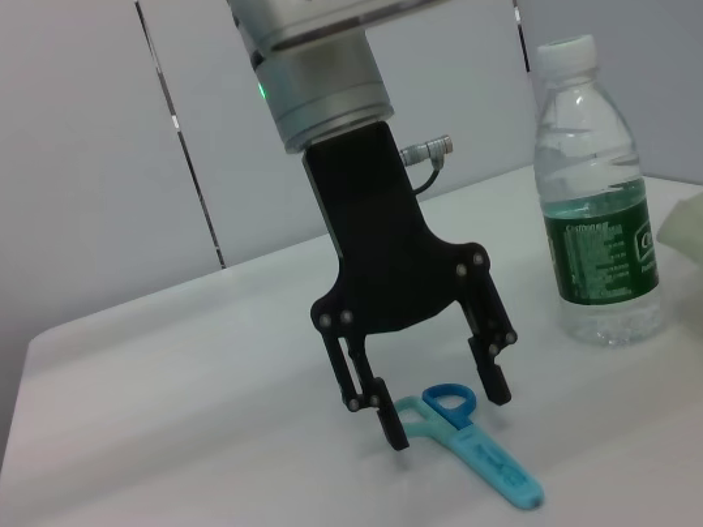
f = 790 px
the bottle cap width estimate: 2 cm
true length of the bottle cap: 3 cm
